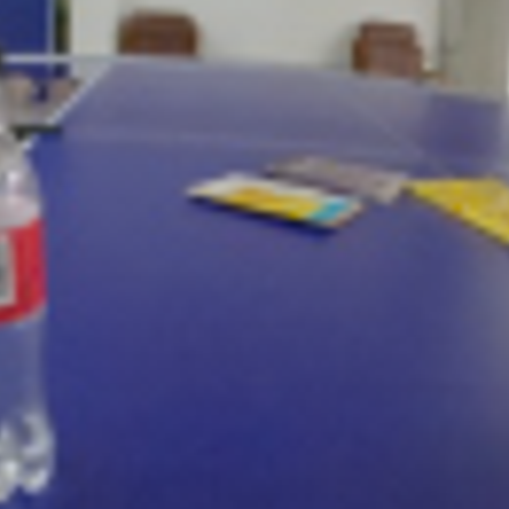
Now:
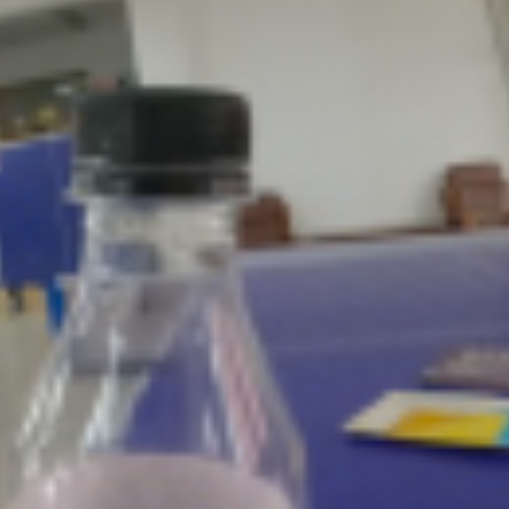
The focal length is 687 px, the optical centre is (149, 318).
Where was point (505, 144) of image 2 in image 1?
[425, 13]
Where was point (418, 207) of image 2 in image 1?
[328, 52]
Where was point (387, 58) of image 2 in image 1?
out of view
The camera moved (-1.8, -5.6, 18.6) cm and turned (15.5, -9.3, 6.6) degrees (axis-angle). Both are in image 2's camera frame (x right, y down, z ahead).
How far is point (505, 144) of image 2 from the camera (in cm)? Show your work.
Same point in image 1: (425, 13)
Lens distortion: too large to triangulate
Depth ≈ 586.0 cm
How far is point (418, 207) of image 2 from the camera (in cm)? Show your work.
Same point in image 1: (328, 52)
Lens distortion: too large to triangulate
Depth ≈ 613.0 cm
